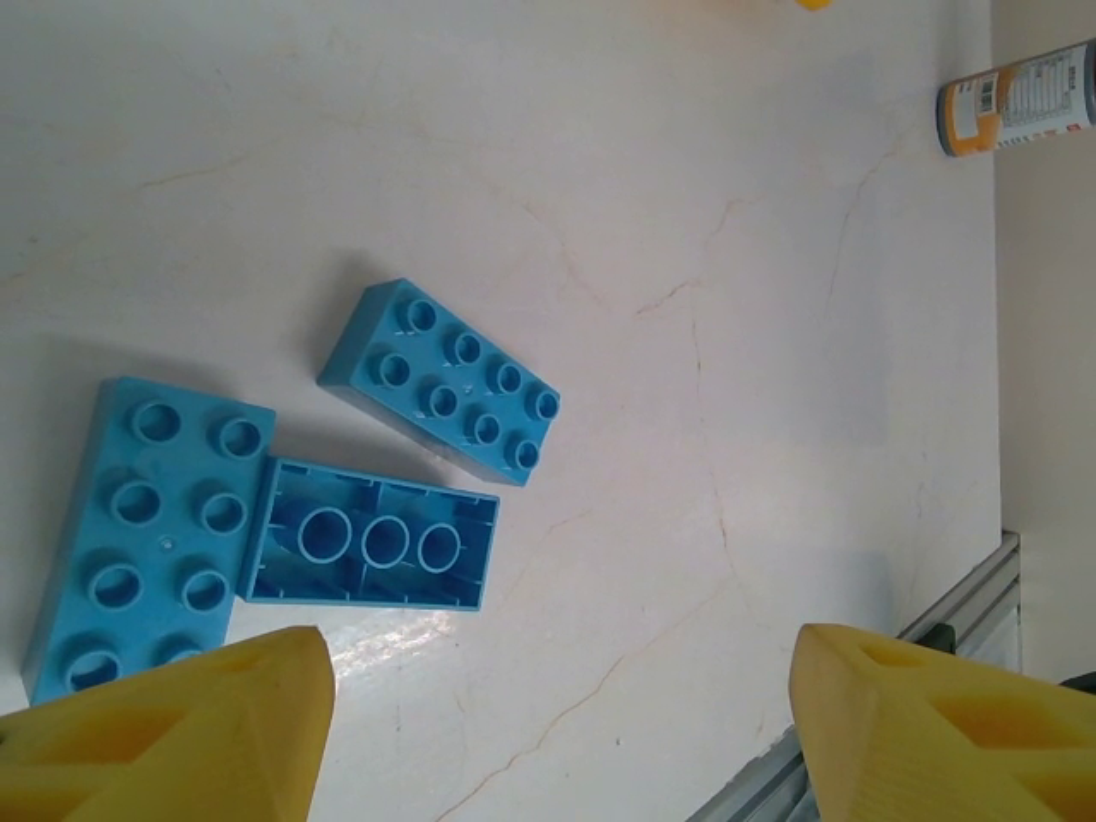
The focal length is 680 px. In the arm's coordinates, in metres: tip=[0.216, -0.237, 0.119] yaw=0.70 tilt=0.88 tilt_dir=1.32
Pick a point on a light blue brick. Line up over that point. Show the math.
Light blue brick: pixel (339, 538)
Spot straight below the gripper: (302, 568)
Gap right in the picture ≈ 0.008 m
Gap up in the picture ≈ 0.006 m
Picture right, in the arm's axes = (cos(yaw), sin(yaw)) = (cos(0.70), sin(0.70)) = (0.765, 0.644)
Picture up, in the arm's axes = (-sin(yaw), cos(yaw)) = (-0.644, 0.765)
Move = gap right · picture right + gap up · picture up = 0.008 · (0.765, 0.644) + 0.006 · (-0.644, 0.765) = (0.002, 0.010) m
Target = tip + move = (0.216, -0.237) + (0.002, 0.010) = (0.218, -0.227) m
Distance to move = √(0.002² + 0.010²) = 0.010 m
Lined up before moving (within 0.02 m)? 0.010 < 0.02, so yes
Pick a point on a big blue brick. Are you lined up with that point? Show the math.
Big blue brick: pixel (161, 506)
Spot straight below the gripper: (302, 568)
Gap right in the picture ≈ -0.031 m
Gap up in the picture ≈ 0.018 m
Picture right, in the arm's axes = (cos(yaw), sin(yaw)) = (cos(0.70), sin(0.70)) = (0.765, 0.644)
Picture up, in the arm's axes = (-sin(yaw), cos(yaw)) = (-0.644, 0.765)
Move = gap right · picture right + gap up · picture up = -0.031 · (0.765, 0.644) + 0.018 · (-0.644, 0.765) = (-0.035, -0.006) m
Target = tip + move = (0.216, -0.237) + (-0.035, -0.006) = (0.181, -0.243) m
Distance to move = √((-0.035)² + (-0.006)²) = 0.036 m
Lined up (within 0.02 m)? 0.036 ≥ 0.02, so no
